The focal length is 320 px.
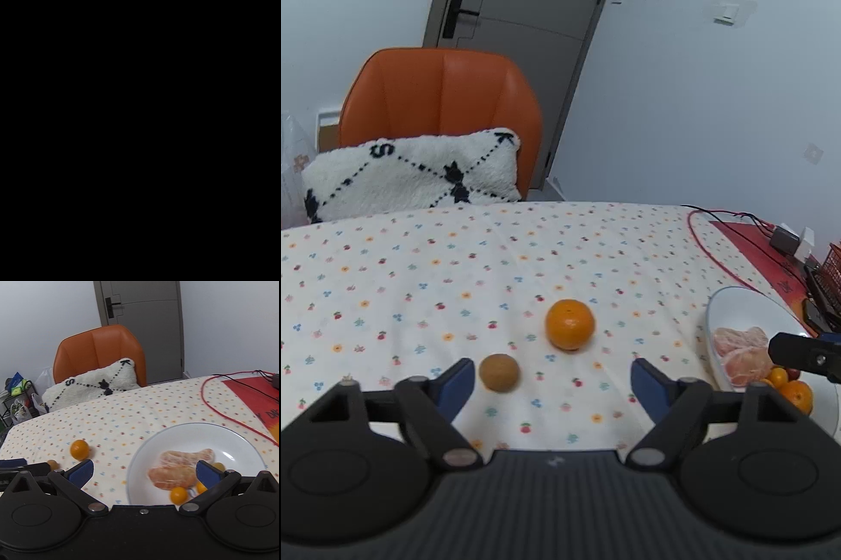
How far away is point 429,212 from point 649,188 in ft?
3.791

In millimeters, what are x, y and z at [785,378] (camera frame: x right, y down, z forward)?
(229, 98, 256)

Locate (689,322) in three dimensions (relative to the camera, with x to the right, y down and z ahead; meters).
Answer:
(0.139, 0.046, 0.323)

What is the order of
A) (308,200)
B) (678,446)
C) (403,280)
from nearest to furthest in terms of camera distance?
(678,446)
(403,280)
(308,200)

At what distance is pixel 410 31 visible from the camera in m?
1.040

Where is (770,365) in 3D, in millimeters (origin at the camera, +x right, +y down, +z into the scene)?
(210, 84, 261)

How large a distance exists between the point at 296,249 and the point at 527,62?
1659mm

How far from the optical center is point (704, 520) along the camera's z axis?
4.0cm

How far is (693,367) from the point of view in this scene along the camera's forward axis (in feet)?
0.884

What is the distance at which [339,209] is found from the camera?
454 mm

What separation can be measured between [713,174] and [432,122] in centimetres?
93.5

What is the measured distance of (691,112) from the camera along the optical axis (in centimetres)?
104.7

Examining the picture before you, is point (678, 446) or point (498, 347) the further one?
point (498, 347)

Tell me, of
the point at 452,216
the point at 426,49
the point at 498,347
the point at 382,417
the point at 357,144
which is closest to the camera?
the point at 382,417

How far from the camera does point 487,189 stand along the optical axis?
2.211ft

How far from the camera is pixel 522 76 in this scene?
68.4cm

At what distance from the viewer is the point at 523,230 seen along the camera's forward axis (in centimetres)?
36.3

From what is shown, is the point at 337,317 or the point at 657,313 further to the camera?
the point at 657,313

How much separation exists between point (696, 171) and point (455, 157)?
887 millimetres

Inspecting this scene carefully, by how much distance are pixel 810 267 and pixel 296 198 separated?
6.149 feet

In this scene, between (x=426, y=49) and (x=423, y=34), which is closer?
(x=426, y=49)

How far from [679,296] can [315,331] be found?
36.2 cm

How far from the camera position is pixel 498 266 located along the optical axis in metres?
0.302
